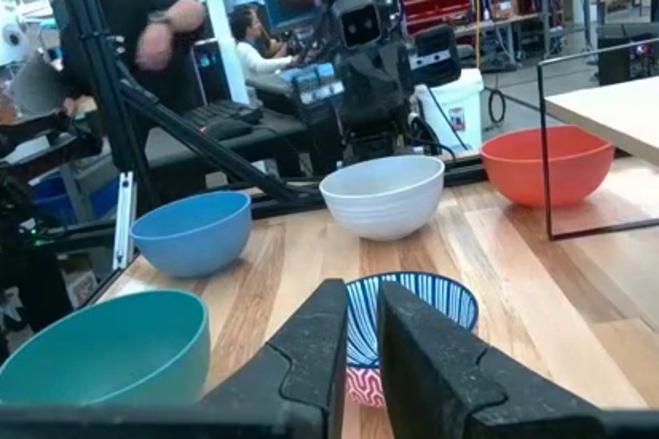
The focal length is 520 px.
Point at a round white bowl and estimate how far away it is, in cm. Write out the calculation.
Pixel: (380, 213)
Edges: (330, 210), (443, 188)
Span in the image = √((443 - 330)² + (210 - 188)²) = 115 px
Real span ≈ 13.5 cm
Depth = focal length · real span / span in the image = 520 · 13.5 / 115 = 61.0 cm
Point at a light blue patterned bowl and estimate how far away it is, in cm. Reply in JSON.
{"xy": [438, 289], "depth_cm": 39.1}
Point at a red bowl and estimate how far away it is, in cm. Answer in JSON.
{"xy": [522, 165], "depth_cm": 57.1}
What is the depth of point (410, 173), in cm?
67.4
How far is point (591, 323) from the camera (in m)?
0.396
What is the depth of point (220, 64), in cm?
187.6
